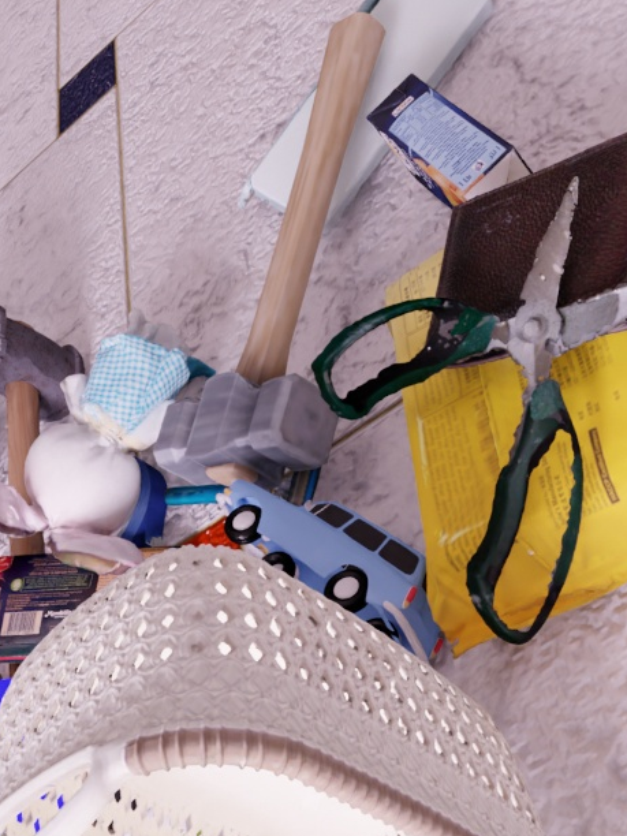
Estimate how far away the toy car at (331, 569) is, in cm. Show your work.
Endpoints: (218, 499), (442, 639)
Actual span ≈ 13.9 cm
Span in pixels = √((442 - 218)² + (639 - 499)²) = 264 px
Focal length ≈ 1250 px
Depth = focal length · actual span / span in pixels = 1250 · 13.9 / 264 = 65.8 cm
